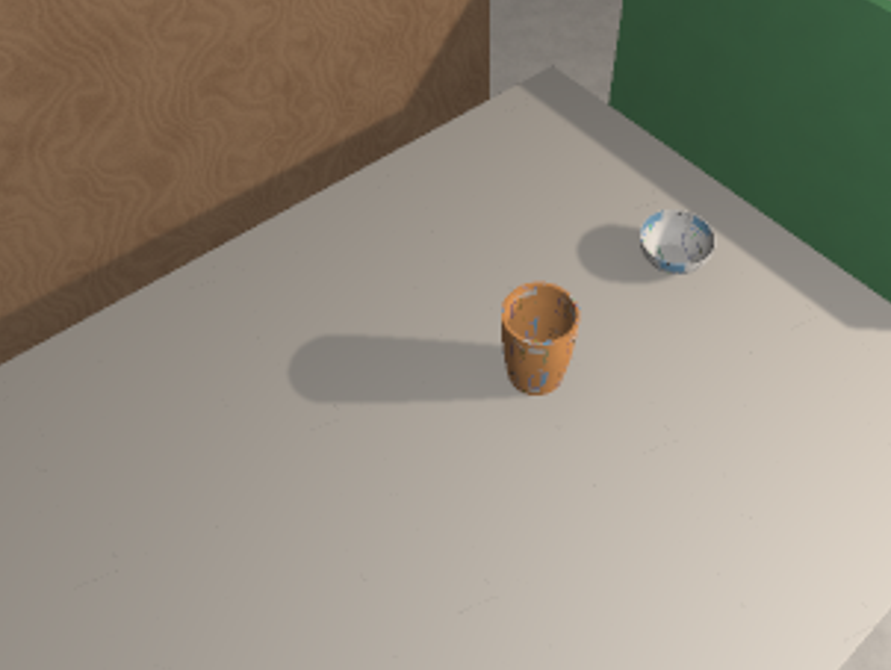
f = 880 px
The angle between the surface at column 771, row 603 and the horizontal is 0°.
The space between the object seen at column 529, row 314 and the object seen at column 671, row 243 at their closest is 14.8 centimetres.
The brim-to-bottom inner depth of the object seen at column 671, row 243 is 3.5 centimetres.
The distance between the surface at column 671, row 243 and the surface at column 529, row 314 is 23.1 centimetres.
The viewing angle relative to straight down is 36°.
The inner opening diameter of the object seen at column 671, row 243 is 8.2 centimetres.
